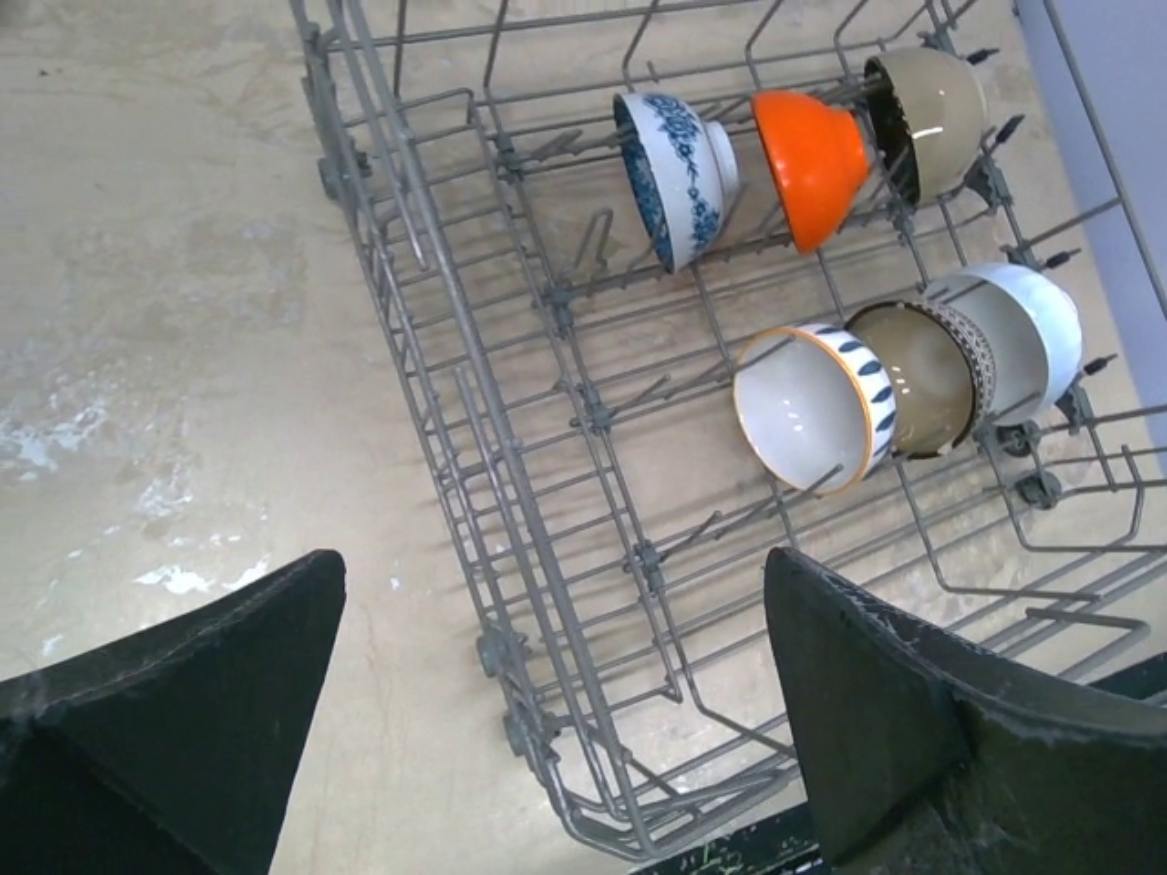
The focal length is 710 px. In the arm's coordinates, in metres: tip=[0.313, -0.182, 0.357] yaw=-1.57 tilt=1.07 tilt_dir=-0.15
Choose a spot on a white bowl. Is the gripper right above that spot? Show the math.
White bowl: at (1031, 329)
Going straight down, the gripper lands at: (437, 588)
Error right in the image ≈ 0.367 m
Error up in the image ≈ 0.165 m
Image right, in the arm's axes = (cos(yaw), sin(yaw)) = (cos(-1.57), sin(-1.57)) = (0.001, -1.000)
Image up, in the arm's axes = (-sin(yaw), cos(yaw)) = (1.000, 0.001)
Move = error right × image right + error up × image up = 0.367 × (0.001, -1.000) + 0.165 × (1.000, 0.001) = (0.165, -0.367) m
New position = tip + move = (0.313, -0.182) + (0.165, -0.367) = (0.478, -0.549) m
Length of the move = √(0.165² + (-0.367)²) = 0.402 m
Lined up (within 0.02 m)? 0.402 ≥ 0.02, so no
